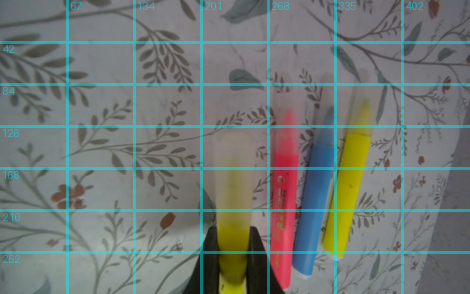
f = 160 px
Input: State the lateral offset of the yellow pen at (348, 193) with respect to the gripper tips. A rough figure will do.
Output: 4 in to the right to line up with the yellow pen at (348, 193).
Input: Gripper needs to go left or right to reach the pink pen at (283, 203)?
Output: Right, as far as I can tell.
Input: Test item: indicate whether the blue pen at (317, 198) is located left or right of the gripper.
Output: Right!
